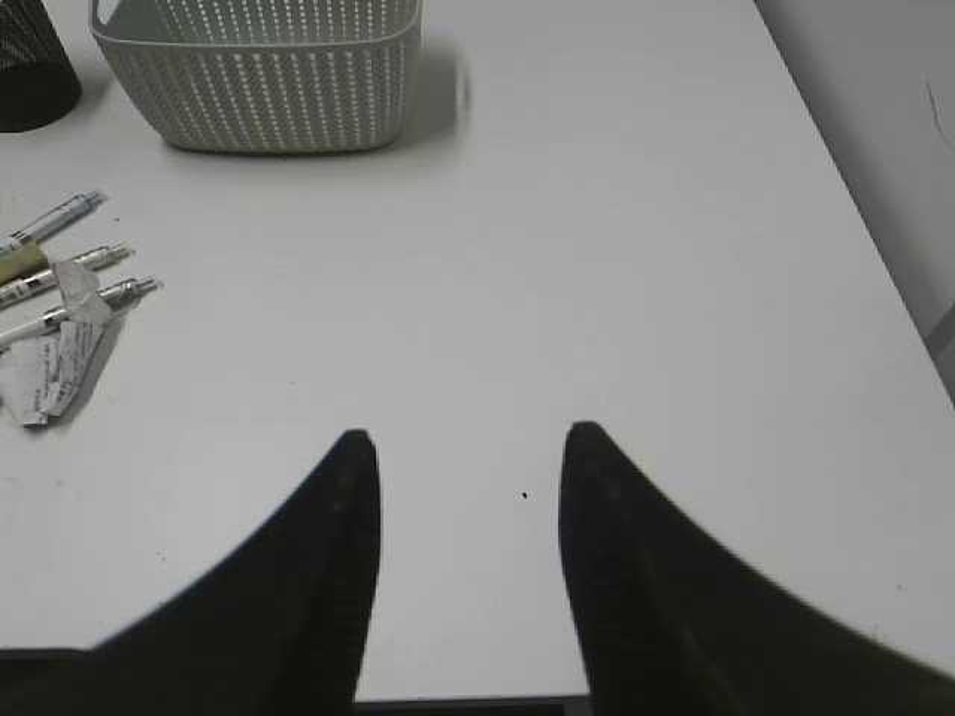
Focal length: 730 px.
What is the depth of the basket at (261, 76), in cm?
45.8
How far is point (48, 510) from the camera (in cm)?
35.5
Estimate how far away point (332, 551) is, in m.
0.083
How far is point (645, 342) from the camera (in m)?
0.413
